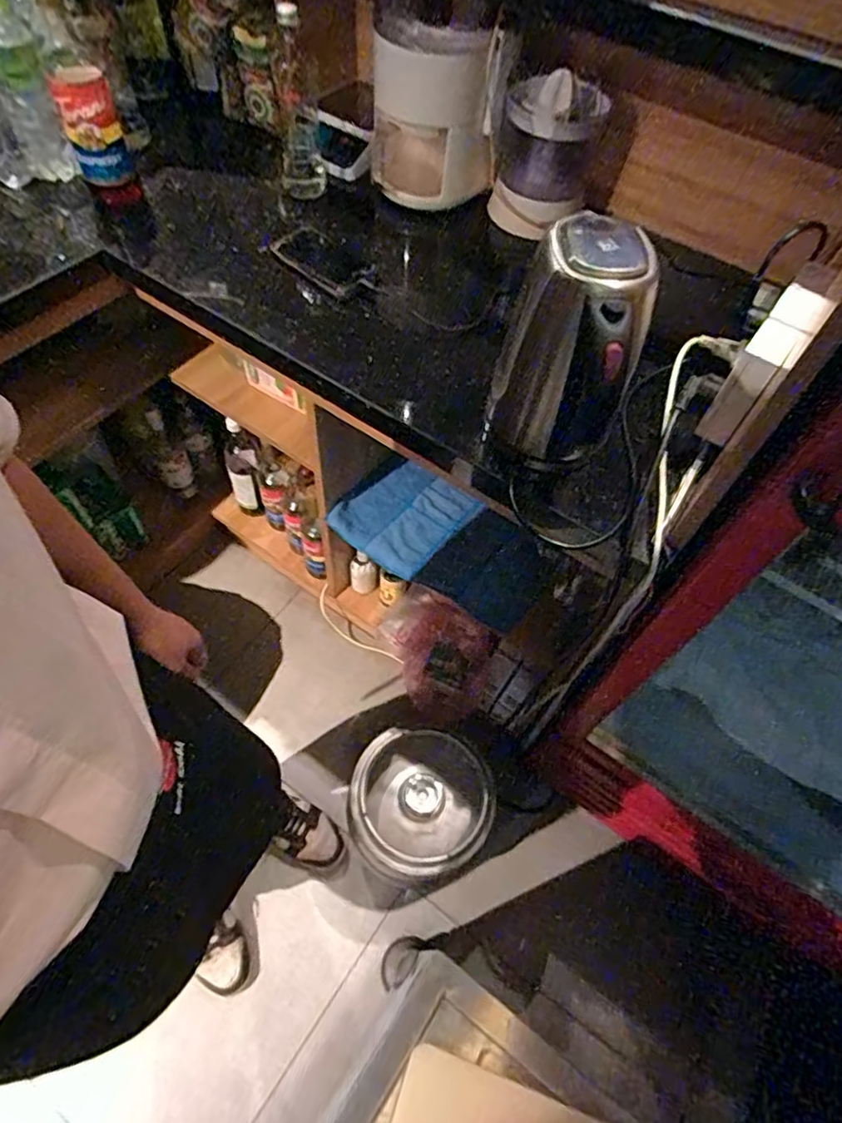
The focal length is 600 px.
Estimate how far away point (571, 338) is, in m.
0.589
